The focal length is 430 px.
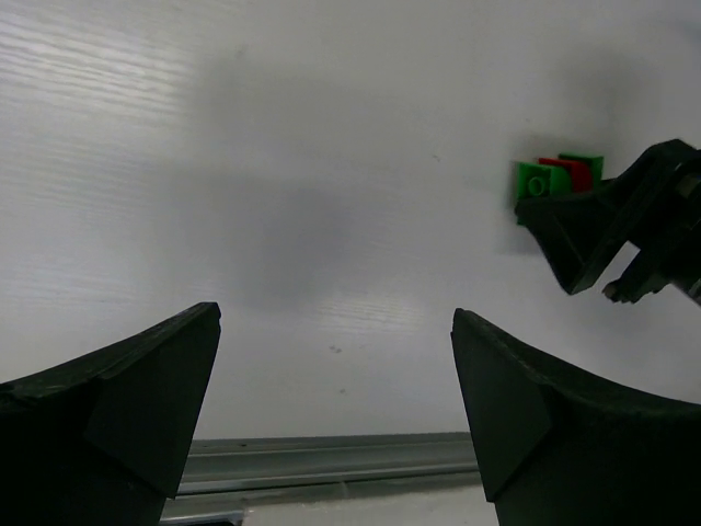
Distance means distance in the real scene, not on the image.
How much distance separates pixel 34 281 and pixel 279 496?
10.19 inches

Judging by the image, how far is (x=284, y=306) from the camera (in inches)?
12.16

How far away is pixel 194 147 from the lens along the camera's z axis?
0.255 metres

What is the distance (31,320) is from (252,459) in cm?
19.4

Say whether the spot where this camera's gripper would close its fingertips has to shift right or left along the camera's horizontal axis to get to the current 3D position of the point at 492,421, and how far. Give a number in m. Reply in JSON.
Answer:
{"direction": "right", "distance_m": 0.041}

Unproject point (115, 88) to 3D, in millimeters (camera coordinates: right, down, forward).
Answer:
(-128, -98, 233)

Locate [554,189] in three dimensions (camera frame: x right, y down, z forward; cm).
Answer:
(13.8, -5.3, 29.0)

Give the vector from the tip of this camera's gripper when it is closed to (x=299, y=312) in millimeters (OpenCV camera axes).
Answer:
(-31, 17, 165)

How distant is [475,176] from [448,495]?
31.6 centimetres

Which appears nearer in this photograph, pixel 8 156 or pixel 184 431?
pixel 184 431

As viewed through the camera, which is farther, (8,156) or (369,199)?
(369,199)

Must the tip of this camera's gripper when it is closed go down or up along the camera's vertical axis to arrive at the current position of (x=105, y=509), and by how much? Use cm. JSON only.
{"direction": "down", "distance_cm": 3.1}

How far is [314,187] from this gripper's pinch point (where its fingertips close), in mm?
153

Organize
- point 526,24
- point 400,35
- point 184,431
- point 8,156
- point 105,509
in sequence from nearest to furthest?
1. point 105,509
2. point 184,431
3. point 8,156
4. point 400,35
5. point 526,24

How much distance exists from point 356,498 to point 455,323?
31.7 cm

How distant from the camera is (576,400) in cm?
6.9

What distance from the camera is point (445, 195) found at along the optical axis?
316 millimetres

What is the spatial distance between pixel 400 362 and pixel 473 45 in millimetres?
242

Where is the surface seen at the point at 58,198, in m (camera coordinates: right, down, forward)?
(-0.166, -0.039, 0.243)

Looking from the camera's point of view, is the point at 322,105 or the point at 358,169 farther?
the point at 358,169

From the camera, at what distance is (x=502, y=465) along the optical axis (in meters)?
0.099

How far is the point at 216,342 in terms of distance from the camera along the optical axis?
0.149 metres

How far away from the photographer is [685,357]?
478mm

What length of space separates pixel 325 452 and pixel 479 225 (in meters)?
0.232

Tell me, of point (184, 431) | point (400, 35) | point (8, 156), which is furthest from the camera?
point (400, 35)

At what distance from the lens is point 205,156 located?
25.8cm

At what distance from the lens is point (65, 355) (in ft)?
0.900
